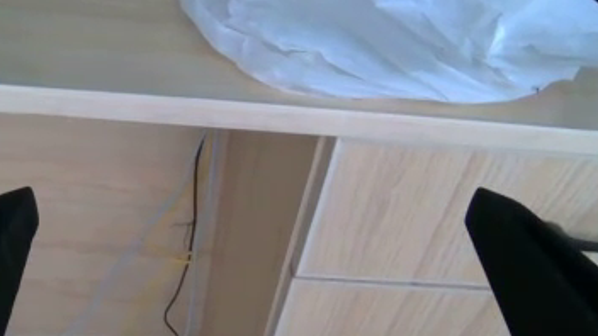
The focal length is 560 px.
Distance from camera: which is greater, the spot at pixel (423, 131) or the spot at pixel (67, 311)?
the spot at pixel (67, 311)
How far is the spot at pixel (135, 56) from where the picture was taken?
Roughly 33.7 cm.
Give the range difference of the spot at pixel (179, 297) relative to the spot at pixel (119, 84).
Estimated 75.7 cm.
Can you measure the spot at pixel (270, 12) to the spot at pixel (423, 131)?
About 11.0 cm apart.
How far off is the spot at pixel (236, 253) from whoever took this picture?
Approximately 64.3 cm.
